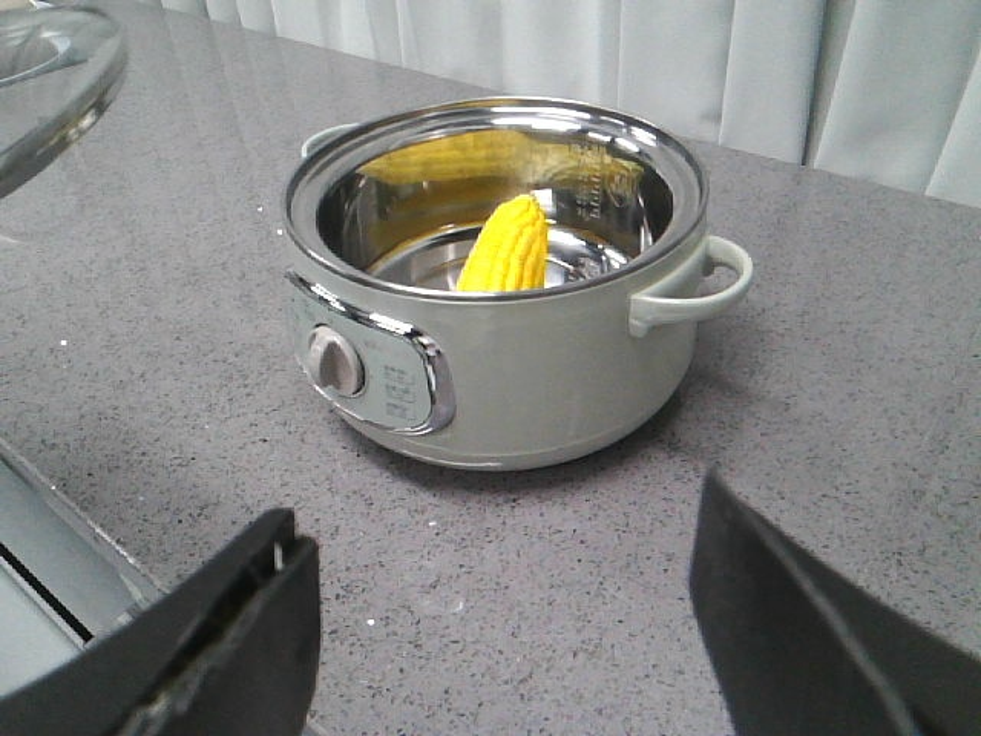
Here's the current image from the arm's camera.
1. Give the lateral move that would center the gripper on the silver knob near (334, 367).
Left: 0.082 meters
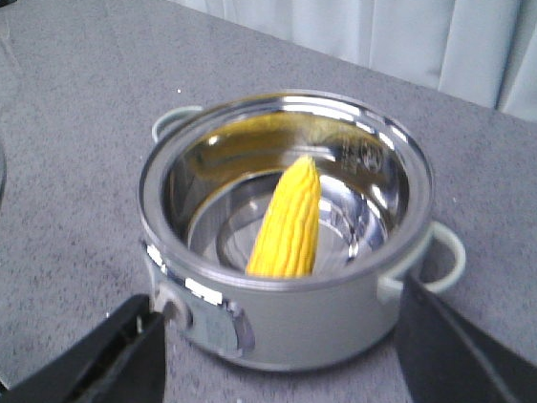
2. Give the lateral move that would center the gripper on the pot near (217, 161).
Left: 0.056 meters
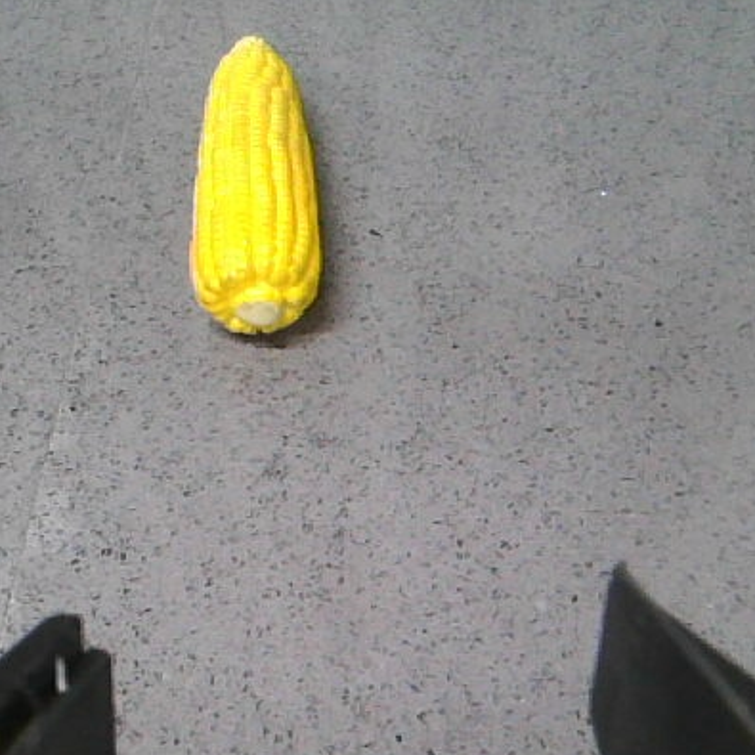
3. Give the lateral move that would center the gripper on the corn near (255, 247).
Left: 0.033 meters
